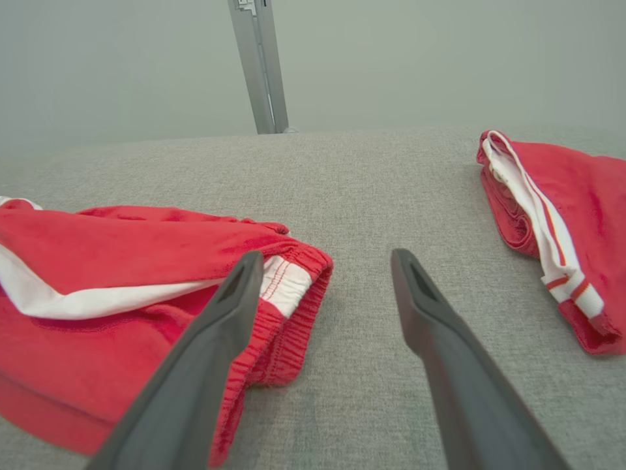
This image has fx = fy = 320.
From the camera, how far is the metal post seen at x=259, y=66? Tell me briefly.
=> About 59.9 cm from the camera.
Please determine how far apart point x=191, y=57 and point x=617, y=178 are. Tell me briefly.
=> approx 64.7 cm
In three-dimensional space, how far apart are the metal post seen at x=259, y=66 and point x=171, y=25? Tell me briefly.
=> My estimate is 16.6 cm.
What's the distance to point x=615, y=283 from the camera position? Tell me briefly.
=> 16.3 cm, roughly.
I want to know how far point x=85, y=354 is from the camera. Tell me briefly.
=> Approximately 14.9 cm.
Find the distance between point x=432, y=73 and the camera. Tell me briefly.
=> Close to 58.1 cm.
